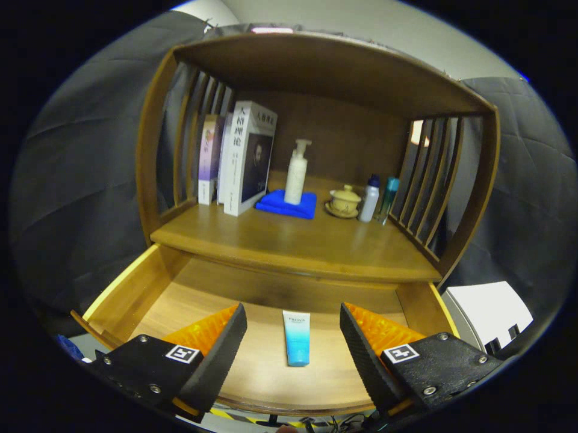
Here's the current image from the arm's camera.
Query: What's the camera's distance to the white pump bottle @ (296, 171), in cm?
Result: 45.8 cm
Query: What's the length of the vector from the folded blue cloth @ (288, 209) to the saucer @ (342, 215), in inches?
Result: 5.2 in
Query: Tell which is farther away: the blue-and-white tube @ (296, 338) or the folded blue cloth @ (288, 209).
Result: the folded blue cloth
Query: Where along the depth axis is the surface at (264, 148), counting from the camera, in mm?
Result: 444 mm
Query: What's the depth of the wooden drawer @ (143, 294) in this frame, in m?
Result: 0.237 m
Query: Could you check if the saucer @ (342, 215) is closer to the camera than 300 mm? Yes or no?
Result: no
